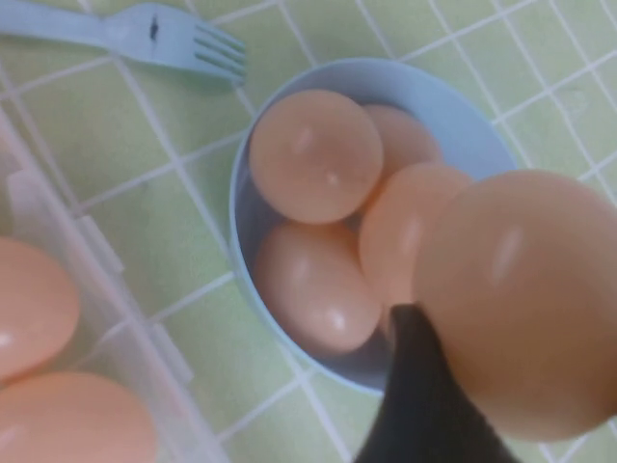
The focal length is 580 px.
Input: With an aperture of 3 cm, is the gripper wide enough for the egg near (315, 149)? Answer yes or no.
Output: no
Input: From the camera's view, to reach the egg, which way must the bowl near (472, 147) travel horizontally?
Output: left
